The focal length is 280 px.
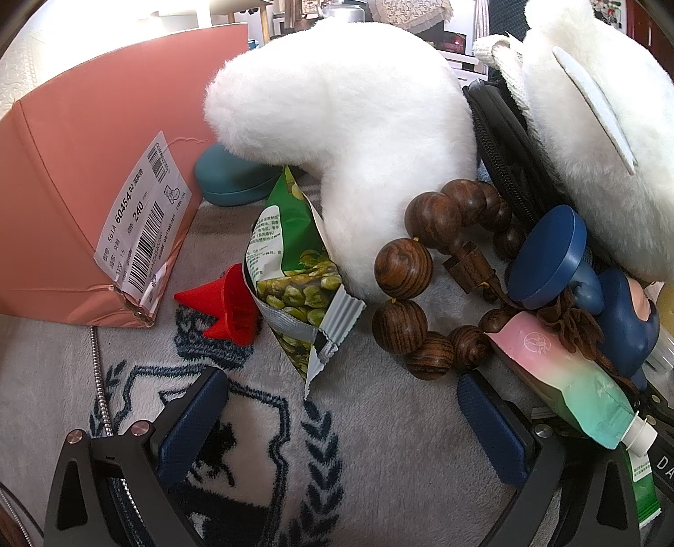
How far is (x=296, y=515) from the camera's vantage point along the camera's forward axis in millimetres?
60

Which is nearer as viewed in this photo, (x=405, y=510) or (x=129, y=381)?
(x=405, y=510)

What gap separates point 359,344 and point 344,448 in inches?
1.51

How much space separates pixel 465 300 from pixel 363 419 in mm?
65

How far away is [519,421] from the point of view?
5.7 cm

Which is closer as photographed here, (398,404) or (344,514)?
(344,514)

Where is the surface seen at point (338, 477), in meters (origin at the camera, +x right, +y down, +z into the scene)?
(0.000, 0.063, 0.068)

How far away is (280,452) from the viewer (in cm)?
7.4

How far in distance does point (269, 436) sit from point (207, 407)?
2.2 centimetres

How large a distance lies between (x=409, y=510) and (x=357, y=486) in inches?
0.74

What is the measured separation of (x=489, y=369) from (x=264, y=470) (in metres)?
0.088

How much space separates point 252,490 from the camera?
2.51 inches

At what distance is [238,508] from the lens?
0.199ft

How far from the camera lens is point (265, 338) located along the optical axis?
0.099 metres

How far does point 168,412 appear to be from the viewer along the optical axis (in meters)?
0.061

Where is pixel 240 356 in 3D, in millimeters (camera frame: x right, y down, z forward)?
(-36, 31, 95)

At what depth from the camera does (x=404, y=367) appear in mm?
92

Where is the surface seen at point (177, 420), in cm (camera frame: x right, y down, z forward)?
(-4.4, 3.9, 5.8)

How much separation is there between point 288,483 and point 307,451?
1.3 centimetres

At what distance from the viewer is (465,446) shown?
7.2cm
